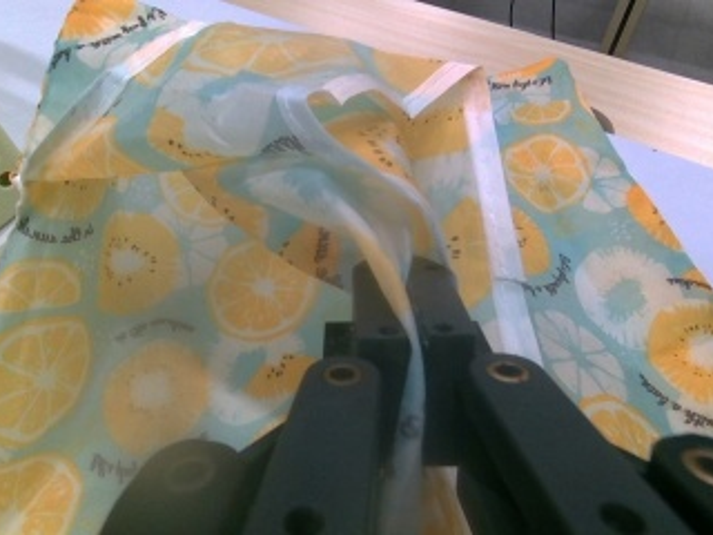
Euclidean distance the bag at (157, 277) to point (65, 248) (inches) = 1.2
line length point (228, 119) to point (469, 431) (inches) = 3.7
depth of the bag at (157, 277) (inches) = 6.8
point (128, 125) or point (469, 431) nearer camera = point (469, 431)
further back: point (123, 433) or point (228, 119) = point (123, 433)
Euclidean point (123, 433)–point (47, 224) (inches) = 3.0
